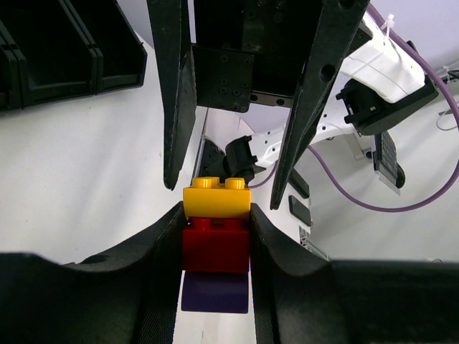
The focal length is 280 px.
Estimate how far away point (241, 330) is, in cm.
59.5
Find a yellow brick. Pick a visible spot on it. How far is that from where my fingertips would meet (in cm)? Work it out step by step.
Where the fingertips would meet: pixel (217, 207), depth: about 14.9 cm
Yellow brick: pixel (216, 201), depth: about 13.0 cm
Ahead = object depth - fingertip depth = 13.0 - 14.9 = -1.9 cm
Right of the fingertips: about 0.1 cm
Down from the fingertips: about -0.5 cm
Straight-line distance = sqrt(ahead^2 + right^2 + down^2) = sqrt((-1.9)^2 + 0.1^2 + (-0.5)^2) = 2.0 cm
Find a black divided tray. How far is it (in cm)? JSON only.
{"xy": [94, 72], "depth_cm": 44.3}
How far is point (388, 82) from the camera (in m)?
0.384
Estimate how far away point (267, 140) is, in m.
0.553
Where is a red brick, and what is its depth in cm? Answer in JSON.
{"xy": [216, 247], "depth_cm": 12.6}
